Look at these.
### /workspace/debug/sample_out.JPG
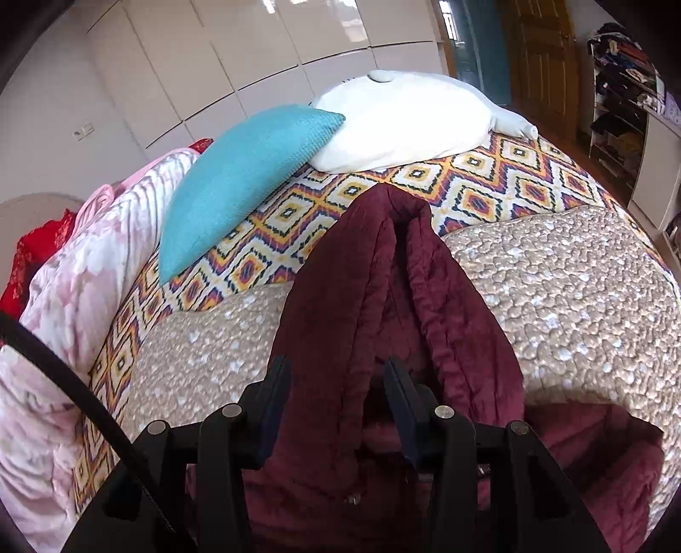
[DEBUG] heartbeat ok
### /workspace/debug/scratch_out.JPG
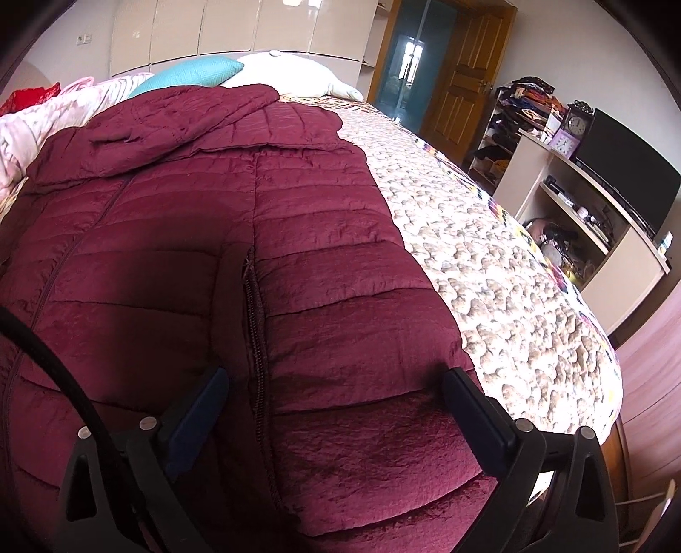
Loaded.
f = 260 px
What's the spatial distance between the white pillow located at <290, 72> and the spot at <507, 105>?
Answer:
around 1.823 m
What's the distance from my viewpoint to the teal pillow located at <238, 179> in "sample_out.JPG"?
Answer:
around 0.382 m
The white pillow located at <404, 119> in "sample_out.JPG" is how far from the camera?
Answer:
around 0.365 m
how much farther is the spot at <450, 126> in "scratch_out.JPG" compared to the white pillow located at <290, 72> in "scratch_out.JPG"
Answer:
around 1.576 m
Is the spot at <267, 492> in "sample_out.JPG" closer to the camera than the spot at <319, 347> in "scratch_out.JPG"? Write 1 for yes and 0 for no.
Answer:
0
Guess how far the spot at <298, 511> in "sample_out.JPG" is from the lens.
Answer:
around 0.135 m
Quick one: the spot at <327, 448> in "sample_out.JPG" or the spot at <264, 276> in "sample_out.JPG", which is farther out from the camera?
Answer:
the spot at <264, 276> in "sample_out.JPG"
